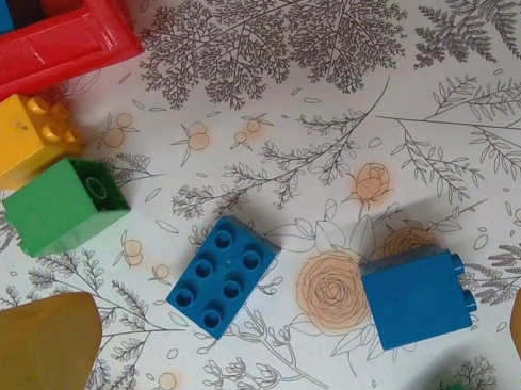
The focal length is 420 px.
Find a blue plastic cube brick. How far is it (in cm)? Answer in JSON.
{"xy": [226, 270], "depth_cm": 19.3}
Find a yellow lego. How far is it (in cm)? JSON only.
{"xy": [25, 134], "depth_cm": 19.7}
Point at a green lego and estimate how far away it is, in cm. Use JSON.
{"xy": [75, 200], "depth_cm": 19.1}
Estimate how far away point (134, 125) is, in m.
0.23
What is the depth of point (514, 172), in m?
0.20
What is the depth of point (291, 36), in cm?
22.2
